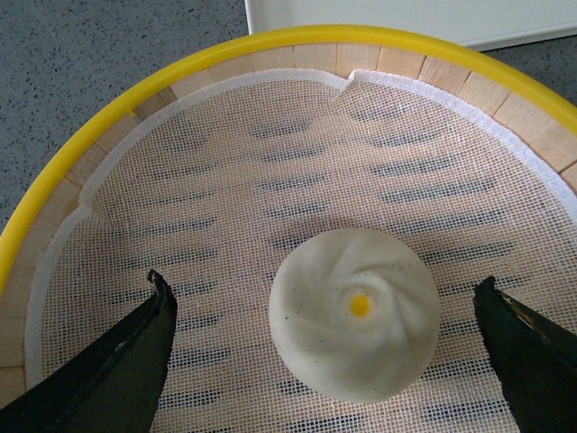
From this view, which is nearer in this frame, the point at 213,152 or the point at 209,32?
the point at 213,152

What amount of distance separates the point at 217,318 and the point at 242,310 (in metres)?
0.010

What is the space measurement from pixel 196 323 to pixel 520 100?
145 mm

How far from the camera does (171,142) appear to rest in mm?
155

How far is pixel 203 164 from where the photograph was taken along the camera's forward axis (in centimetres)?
15.9

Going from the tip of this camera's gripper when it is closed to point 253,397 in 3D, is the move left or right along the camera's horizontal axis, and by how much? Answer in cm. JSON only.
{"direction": "left", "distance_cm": 2.1}

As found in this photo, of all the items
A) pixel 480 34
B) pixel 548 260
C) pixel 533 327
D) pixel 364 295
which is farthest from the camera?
pixel 480 34

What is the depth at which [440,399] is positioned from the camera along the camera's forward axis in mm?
125

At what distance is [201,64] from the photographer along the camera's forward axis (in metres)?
0.139

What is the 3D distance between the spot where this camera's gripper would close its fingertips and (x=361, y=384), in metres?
0.029

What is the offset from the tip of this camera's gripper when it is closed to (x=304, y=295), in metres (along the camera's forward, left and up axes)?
(0.008, 0.004, -0.001)

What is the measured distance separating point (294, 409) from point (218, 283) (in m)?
0.055

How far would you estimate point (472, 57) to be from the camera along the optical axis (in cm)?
12.9

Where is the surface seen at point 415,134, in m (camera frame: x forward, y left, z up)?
(0.157, -0.056, 0.038)

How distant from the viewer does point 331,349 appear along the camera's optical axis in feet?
0.340

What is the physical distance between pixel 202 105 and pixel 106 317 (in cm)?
9.4

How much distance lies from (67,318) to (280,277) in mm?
86

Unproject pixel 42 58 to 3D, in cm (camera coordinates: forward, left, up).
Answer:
(23.7, 16.3, 10.9)

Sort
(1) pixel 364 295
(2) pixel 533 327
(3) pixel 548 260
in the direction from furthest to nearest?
(3) pixel 548 260 > (1) pixel 364 295 > (2) pixel 533 327

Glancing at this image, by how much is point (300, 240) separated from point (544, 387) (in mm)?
93

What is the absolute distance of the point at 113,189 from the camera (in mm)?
148

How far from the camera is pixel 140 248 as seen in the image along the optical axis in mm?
152

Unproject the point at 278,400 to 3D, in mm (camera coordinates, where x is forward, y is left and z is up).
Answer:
(129, 4, -64)

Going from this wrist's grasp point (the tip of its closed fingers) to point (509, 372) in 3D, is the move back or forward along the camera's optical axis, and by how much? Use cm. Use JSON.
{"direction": "back", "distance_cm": 1.7}

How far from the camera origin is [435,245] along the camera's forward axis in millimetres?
144

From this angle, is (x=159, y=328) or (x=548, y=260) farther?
(x=548, y=260)

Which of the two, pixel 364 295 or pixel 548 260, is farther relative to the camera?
pixel 548 260
